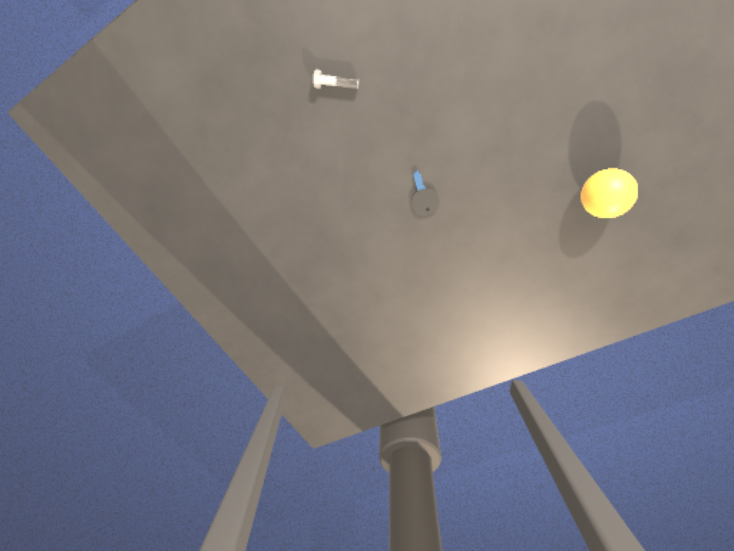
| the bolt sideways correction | Left 3.9 cm |
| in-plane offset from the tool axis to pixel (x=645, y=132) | Right 24.7 cm, then up 7.1 cm |
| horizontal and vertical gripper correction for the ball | Right 20.4 cm, then up 2.3 cm |
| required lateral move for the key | Right |
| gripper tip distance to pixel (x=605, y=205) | 30.6 cm |
